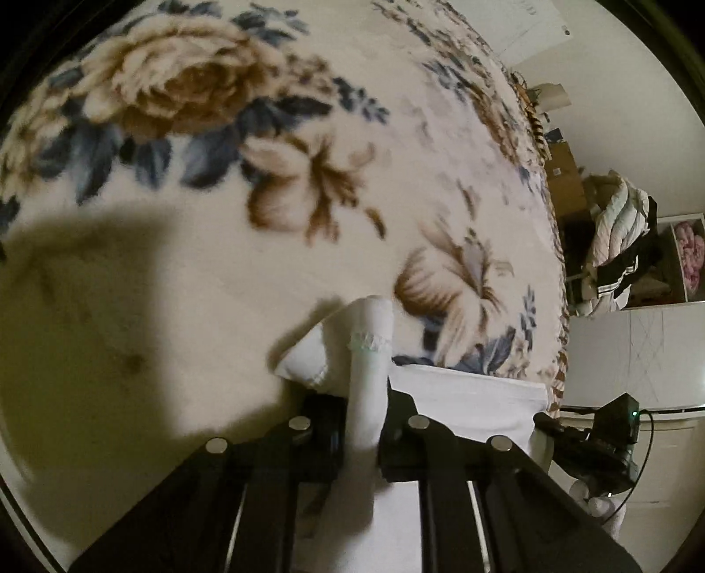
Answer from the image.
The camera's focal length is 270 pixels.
**Of the two, the spot at pixel (230,240) and the spot at pixel (484,354), which is closest to the camera?**
the spot at pixel (230,240)

**which is deeper the spot at pixel (457,158) or the spot at pixel (484,140)**
the spot at pixel (484,140)

**depth of the spot at pixel (397,398)
Roughly is fine.**
9 cm

**Estimate the camera's range to the spot at pixel (147,414). Roughly is fine.**
6 cm

